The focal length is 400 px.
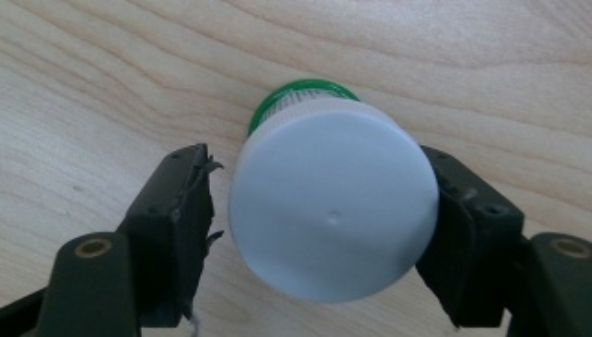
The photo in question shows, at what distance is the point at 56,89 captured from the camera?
4.59 inches

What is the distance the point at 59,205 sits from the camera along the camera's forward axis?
0.423 ft

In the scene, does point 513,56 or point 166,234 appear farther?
point 513,56

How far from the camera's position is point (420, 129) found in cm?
12.6

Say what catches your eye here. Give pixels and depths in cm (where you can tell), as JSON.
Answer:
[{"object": "small bottle", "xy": [330, 199]}, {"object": "wooden table", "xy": [480, 34], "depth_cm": 11.8}]

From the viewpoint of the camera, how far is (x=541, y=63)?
0.121 meters

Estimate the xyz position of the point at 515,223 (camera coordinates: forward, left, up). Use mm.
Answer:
(71, -38, -9)

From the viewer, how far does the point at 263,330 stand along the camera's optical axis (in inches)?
5.84

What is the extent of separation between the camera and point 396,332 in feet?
0.496

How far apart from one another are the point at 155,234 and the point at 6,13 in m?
0.091

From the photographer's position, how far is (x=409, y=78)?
0.121m

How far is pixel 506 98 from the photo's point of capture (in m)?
0.124

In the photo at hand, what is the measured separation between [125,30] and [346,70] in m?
0.066

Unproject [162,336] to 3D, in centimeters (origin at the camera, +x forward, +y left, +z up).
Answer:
(14.8, 5.0, -6.2)

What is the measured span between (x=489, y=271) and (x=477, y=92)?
67 millimetres

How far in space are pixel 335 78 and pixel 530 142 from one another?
65mm

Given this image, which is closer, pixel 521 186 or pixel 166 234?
pixel 166 234

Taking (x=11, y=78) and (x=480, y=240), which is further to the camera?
(x=11, y=78)
